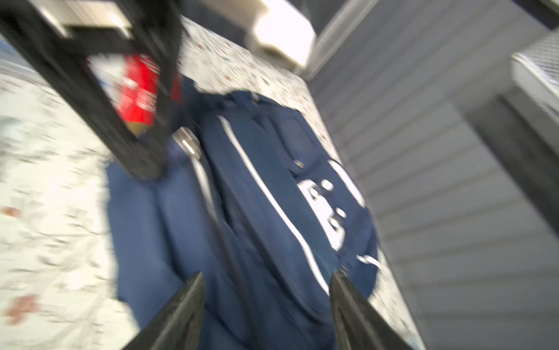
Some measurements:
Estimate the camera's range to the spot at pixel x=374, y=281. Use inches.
The depth is 12.8 in.

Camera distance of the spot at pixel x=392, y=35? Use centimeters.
Approximately 54.5 cm.

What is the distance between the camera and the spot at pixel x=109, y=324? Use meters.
The camera is 0.175 m from the spot at pixel x=109, y=324.

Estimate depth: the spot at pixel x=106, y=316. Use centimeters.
Its depth is about 17.7 cm.

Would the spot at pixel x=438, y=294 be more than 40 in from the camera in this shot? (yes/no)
No.

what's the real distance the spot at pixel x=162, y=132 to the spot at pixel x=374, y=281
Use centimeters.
Roughly 37.2 cm in a straight line.

